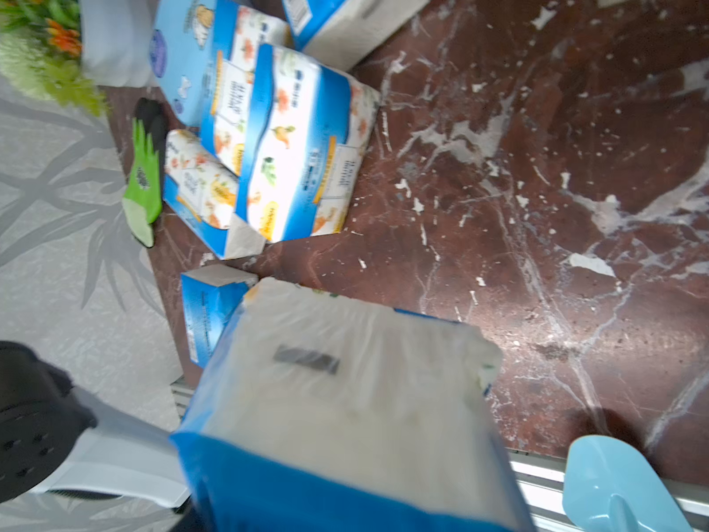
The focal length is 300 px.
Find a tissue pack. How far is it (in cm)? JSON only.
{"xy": [312, 109], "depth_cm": 21.6}
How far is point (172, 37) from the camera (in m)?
0.33
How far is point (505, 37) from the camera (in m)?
0.21
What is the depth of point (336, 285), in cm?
35.3
